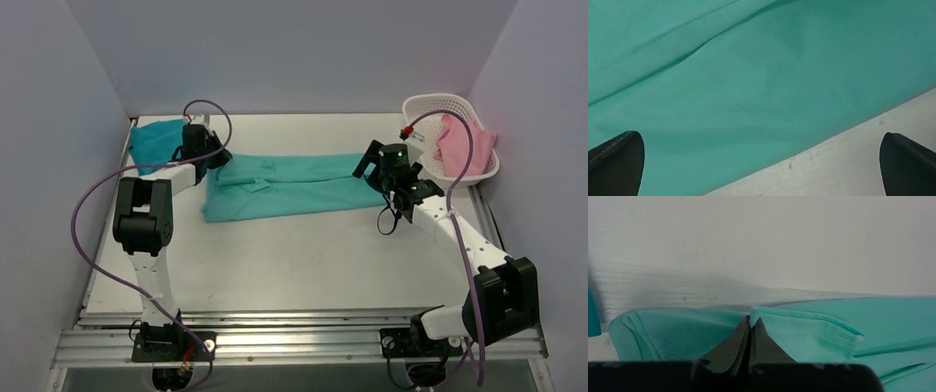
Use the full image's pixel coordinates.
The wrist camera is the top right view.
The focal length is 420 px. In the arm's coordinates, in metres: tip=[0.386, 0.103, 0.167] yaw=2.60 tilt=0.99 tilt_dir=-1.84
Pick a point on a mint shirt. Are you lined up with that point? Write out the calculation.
Mint shirt: pixel (742, 74)
Spot straight below the gripper: (844, 124)
Offset right in the picture ≈ -0.079 m
Offset up in the picture ≈ 0.038 m
Picture right, in the arm's axes = (cos(yaw), sin(yaw)) = (cos(2.60), sin(2.60)) = (-0.857, 0.516)
Picture up, in the arm's axes = (-sin(yaw), cos(yaw)) = (-0.516, -0.857)
Move = offset right × picture right + offset up × picture up = -0.079 × (-0.857, 0.516) + 0.038 × (-0.516, -0.857) = (0.048, -0.073) m
New position = tip + move = (0.386, 0.103) + (0.048, -0.073) = (0.434, 0.030) m
Length of the move = √(0.048² + (-0.073)²) = 0.087 m
Lined up (within 0.02 m)? 0.087 ≥ 0.02, so no
